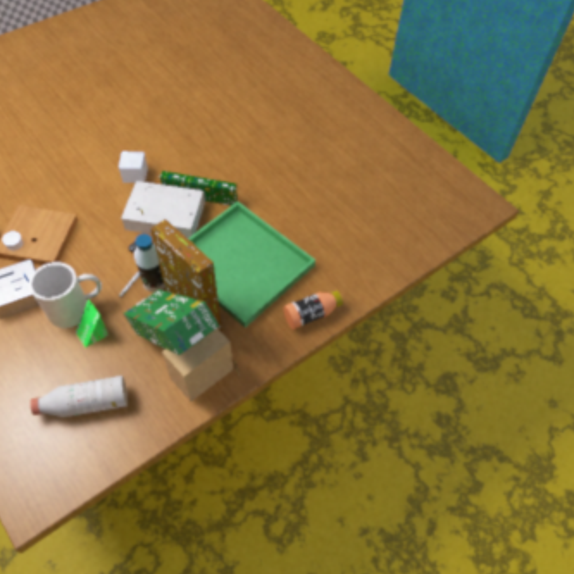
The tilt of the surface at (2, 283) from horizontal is 3 deg.
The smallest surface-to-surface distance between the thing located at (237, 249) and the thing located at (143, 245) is 1.0 inches.
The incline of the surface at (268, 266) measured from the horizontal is 0 deg.
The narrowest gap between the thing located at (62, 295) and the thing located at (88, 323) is 0.5 inches.
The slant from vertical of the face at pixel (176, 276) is 0 deg.
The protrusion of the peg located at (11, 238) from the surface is 0.7 inches.
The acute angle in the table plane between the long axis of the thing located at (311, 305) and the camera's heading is 62 deg.
